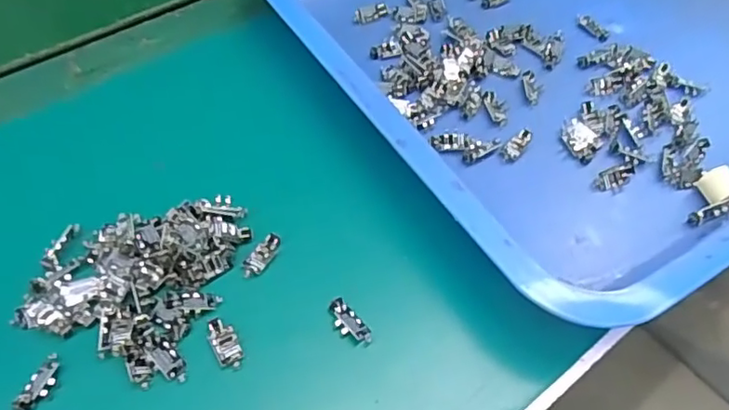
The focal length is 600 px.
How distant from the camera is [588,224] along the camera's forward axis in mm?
339

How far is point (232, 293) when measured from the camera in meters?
0.30

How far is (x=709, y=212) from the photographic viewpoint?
33.6 cm

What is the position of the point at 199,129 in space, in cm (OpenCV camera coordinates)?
(-10.0, -4.5, 36.7)

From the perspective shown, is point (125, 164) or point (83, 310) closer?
point (83, 310)

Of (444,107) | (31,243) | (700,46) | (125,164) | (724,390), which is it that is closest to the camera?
(31,243)

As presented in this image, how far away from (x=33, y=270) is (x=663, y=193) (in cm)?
34.2

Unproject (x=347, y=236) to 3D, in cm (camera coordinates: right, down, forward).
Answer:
(-1.0, 1.7, 32.6)

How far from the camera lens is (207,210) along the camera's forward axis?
0.31m

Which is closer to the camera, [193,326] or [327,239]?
[193,326]

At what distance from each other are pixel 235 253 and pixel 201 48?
0.547ft

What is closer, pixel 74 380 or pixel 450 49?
pixel 74 380

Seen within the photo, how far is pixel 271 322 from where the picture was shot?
0.30 meters

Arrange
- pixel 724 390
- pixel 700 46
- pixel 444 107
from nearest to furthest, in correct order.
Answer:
pixel 444 107, pixel 700 46, pixel 724 390

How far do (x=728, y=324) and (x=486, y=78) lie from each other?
0.81 metres

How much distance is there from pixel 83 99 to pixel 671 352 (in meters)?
1.07

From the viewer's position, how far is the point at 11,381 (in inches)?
10.30

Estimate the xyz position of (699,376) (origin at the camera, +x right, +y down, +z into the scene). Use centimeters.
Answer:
(59.0, 30.2, 106.0)

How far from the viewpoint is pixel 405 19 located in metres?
0.43

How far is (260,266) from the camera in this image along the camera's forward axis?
30.6cm

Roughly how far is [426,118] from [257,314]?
0.16 m

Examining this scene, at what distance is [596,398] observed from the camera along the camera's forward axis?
1.09m

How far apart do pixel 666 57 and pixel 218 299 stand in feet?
1.13
